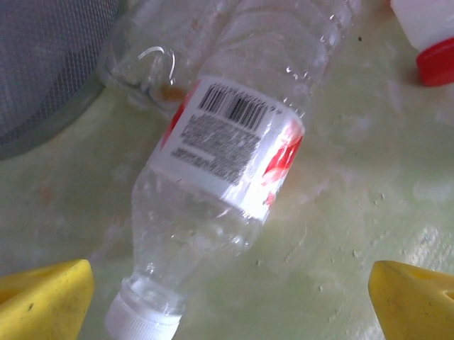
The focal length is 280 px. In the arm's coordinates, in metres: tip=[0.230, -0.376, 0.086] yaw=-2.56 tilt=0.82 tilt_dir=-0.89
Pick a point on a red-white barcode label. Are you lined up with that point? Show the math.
Red-white barcode label: at (227, 149)
Where the gripper would land if lowered vertically: (234, 257)
Gap right in the image ≈ -0.002 m
Gap up in the image ≈ 0.042 m
Image right, in the arm's axes = (cos(yaw), sin(yaw)) = (cos(-2.56), sin(-2.56)) = (-0.836, -0.549)
Image up, in the arm's axes = (-sin(yaw), cos(yaw)) = (0.549, -0.836)
Move = gap right × image right + gap up × image up = -0.002 × (-0.836, -0.549) + 0.042 × (0.549, -0.836) = (0.025, -0.034) m
Goal = tip + move = (0.230, -0.376) + (0.025, -0.034) = (0.255, -0.410) m
Distance to move = √(0.025² + (-0.034)²) = 0.042 m
Lined up (within 0.02 m)? 0.042 ≥ 0.02, so no
